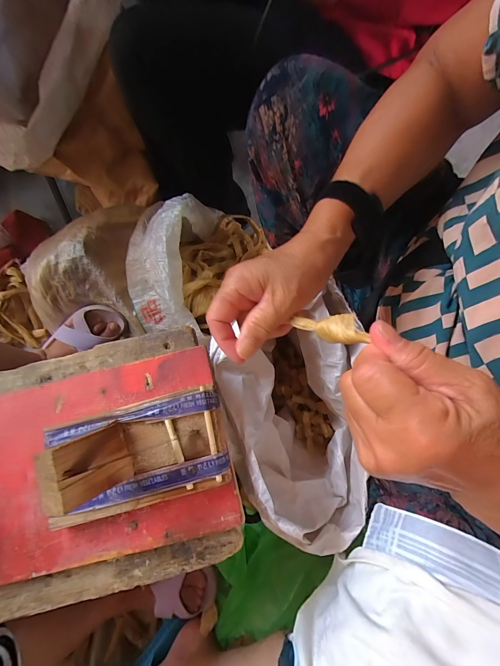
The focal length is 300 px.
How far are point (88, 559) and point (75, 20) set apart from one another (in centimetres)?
71.7

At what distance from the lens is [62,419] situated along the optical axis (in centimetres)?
29.4

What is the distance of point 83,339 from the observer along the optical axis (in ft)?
2.006

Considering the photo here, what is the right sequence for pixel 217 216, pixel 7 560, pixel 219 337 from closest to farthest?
pixel 219 337, pixel 7 560, pixel 217 216

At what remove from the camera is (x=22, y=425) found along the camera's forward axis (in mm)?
296

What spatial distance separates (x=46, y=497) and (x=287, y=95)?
0.438 m

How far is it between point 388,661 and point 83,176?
0.781 metres

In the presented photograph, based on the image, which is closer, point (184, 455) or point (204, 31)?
point (184, 455)

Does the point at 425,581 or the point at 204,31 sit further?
the point at 204,31

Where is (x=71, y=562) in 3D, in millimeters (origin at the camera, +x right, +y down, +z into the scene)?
(-160, 205, 267)

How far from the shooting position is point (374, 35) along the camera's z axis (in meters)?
0.376

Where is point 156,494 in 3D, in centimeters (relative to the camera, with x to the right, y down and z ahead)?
(-8.1, 13.9, 25.7)

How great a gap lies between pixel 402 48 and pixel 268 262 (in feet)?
1.340

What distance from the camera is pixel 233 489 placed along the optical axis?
0.886 ft

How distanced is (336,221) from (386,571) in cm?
35.3

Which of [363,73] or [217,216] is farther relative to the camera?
[217,216]

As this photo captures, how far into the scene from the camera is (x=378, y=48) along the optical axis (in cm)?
38.9

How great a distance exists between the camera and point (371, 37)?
1.237ft

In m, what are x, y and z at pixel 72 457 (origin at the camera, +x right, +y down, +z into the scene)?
(-0.126, 0.088, 0.212)

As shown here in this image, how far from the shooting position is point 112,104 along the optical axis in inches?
20.03

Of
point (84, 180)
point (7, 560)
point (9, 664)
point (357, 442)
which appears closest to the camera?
point (357, 442)

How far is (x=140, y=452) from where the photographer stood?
0.267 meters

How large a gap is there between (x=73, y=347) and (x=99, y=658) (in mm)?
578
